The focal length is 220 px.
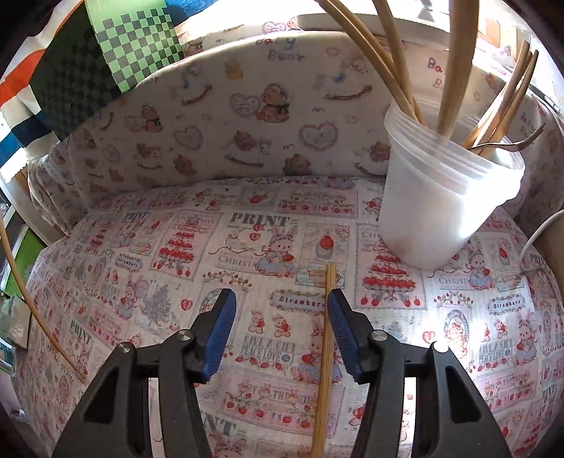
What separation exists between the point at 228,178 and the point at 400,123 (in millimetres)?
191

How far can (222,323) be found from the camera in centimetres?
9.3

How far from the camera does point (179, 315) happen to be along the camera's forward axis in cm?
14.4

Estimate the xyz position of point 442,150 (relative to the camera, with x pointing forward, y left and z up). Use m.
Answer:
(0.071, -0.071, 0.038)

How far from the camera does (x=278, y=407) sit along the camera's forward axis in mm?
100

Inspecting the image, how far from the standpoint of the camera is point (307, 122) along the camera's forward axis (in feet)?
0.552

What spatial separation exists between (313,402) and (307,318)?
5.6cm

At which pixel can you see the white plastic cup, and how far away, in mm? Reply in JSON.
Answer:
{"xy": [447, 197], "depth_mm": 84}

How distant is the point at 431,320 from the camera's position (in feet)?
0.372

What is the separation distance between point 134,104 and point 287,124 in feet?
0.537

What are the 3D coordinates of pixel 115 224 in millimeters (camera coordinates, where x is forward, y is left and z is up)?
(233, 229, 18)

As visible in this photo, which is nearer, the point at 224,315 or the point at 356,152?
the point at 224,315

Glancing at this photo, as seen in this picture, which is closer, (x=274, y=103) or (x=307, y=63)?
(x=307, y=63)

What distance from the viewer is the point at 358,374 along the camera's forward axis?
6.1cm

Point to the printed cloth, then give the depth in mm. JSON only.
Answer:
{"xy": [246, 239], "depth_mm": 178}

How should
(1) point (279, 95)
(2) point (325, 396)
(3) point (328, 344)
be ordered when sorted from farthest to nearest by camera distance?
(1) point (279, 95)
(3) point (328, 344)
(2) point (325, 396)

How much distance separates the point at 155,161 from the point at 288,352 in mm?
249

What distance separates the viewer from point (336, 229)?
172mm

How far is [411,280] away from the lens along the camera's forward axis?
0.442ft
